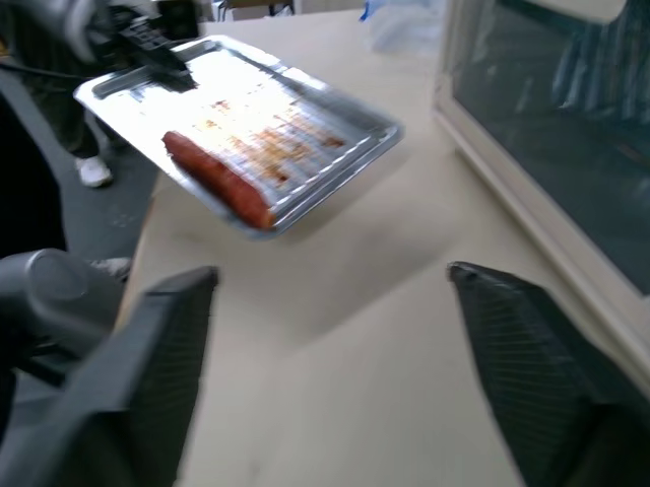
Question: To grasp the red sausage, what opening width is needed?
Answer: 0.018 m

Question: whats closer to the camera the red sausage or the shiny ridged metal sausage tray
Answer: the red sausage

